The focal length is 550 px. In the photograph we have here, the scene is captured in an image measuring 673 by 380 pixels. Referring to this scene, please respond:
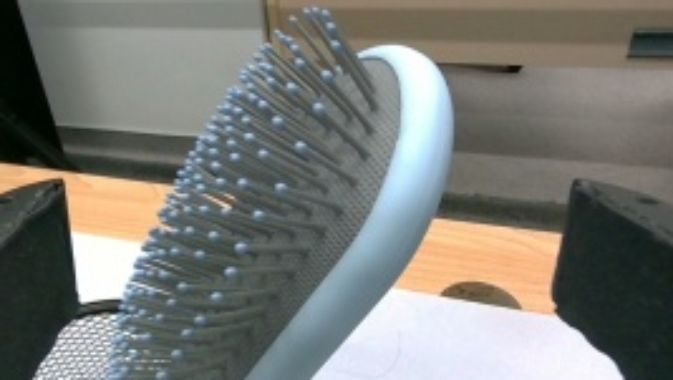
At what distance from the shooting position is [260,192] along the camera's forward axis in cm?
9.5

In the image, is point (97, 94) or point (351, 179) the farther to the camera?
point (97, 94)

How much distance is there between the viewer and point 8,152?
4.336 feet

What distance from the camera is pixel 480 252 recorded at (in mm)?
389

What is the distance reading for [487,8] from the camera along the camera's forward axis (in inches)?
48.84

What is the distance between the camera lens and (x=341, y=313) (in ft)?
0.362

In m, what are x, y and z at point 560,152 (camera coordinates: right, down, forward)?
(0.601, -0.105, 1.578)

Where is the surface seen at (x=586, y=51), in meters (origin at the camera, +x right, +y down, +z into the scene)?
(0.536, -0.303, 1.258)

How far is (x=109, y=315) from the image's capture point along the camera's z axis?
19.4 cm

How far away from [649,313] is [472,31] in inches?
50.59

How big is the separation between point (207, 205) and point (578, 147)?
1643 mm

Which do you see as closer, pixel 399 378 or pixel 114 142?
pixel 399 378

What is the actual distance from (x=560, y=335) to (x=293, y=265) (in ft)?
0.788

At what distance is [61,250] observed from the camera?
8.5cm

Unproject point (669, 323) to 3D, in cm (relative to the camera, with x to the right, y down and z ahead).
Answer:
(4.4, 1.8, 8.0)

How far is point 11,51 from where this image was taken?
1218 mm

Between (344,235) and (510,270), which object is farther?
(510,270)

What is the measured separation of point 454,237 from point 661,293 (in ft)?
1.065

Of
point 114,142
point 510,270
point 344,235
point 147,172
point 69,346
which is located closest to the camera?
point 344,235

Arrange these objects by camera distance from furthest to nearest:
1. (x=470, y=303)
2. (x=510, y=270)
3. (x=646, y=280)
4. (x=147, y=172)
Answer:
(x=147, y=172) → (x=510, y=270) → (x=470, y=303) → (x=646, y=280)

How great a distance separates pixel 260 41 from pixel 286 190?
51.79 inches

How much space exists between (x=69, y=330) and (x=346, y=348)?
154 millimetres

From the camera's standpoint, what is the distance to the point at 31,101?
1.297 meters
